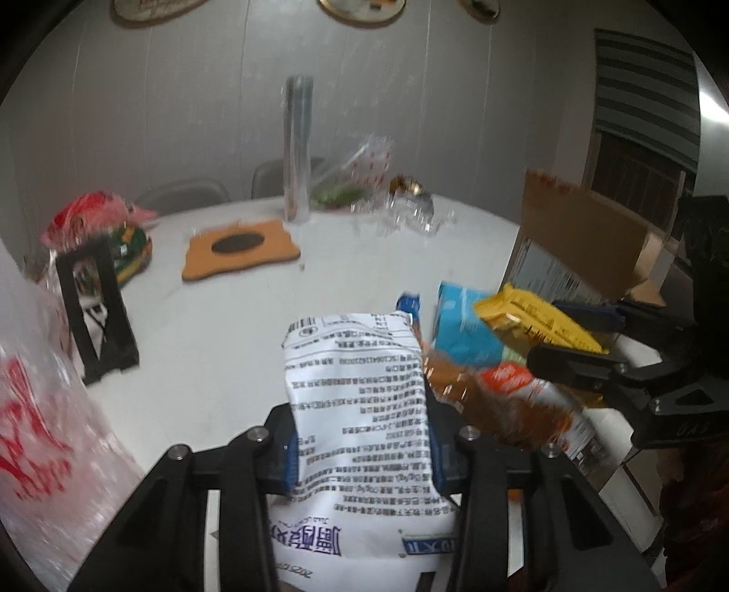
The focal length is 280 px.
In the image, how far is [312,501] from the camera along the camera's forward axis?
6.9 centimetres

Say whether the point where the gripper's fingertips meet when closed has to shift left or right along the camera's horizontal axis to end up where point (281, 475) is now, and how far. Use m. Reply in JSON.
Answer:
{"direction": "left", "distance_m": 0.023}

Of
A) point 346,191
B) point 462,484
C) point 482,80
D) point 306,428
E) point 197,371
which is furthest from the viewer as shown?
point 482,80

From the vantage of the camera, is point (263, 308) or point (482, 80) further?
point (482, 80)

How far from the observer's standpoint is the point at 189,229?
510 millimetres

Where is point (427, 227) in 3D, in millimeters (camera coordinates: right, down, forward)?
(129, -161, 539)

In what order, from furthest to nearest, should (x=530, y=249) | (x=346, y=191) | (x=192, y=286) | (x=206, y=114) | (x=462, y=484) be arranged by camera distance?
(x=206, y=114), (x=346, y=191), (x=192, y=286), (x=530, y=249), (x=462, y=484)

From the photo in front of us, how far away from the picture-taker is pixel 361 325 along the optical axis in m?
0.119

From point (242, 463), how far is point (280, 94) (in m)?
1.194

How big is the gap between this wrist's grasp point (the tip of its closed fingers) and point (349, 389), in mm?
35

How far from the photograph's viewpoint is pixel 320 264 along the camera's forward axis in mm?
400

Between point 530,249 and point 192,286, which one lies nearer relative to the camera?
point 530,249

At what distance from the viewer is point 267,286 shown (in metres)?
0.346

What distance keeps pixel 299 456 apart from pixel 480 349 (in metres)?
0.211

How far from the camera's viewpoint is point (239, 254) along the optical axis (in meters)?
0.399

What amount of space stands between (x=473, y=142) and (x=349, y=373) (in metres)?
1.566

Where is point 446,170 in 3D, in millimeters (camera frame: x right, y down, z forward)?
(431, -711, 1285)

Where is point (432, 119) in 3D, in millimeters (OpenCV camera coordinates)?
(332, -902, 1093)

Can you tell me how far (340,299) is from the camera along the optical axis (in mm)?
332

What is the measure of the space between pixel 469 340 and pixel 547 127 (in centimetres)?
199.0

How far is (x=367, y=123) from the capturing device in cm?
101.9

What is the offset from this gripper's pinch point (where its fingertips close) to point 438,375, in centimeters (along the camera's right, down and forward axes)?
(6.2, 2.2, 8.9)

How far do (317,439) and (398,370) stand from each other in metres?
0.039

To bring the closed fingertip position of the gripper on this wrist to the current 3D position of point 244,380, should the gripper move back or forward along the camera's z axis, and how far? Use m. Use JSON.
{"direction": "forward", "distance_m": 0.094}

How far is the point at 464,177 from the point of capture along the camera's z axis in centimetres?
134.1

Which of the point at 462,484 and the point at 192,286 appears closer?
the point at 462,484

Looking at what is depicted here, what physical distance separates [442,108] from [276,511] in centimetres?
149.1
